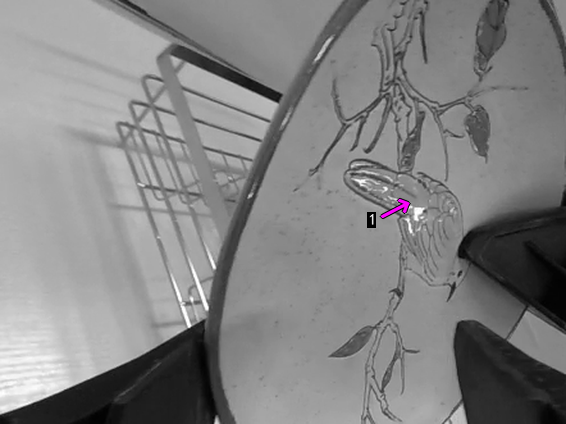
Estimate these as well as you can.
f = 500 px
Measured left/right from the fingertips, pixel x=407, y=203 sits 2.3 centimeters right.
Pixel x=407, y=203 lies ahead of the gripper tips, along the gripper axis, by 5.2 centimeters.
